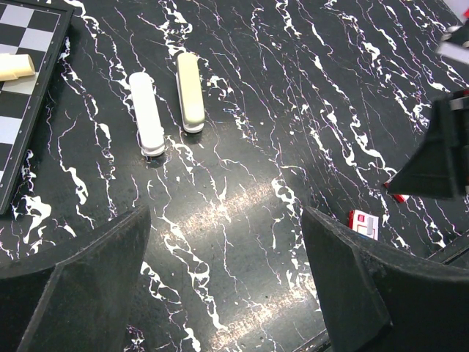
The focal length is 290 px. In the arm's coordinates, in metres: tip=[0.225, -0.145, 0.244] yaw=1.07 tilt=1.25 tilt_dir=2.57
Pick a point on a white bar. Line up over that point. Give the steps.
White bar: at (150, 130)
Where the gripper would land: (192, 257)
Error right in the image ≈ -0.064 m
Error up in the image ≈ 0.150 m
Image right, in the arm's axes = (cos(yaw), sin(yaw)) = (cos(1.07), sin(1.07)) = (0.480, 0.877)
Image up, in the arm's axes = (-sin(yaw), cos(yaw)) = (-0.877, 0.480)
Move = error right * image right + error up * image up = -0.064 * (0.480, 0.877) + 0.150 * (-0.877, 0.480) = (-0.162, 0.016) m
Goal = tip + move = (0.225, -0.145) + (-0.162, 0.016) = (0.063, -0.129) m
Length of the move = sqrt((-0.162)^2 + 0.016^2) = 0.163 m
Lined up already (within 0.02 m)? 0.163 >= 0.02, so no
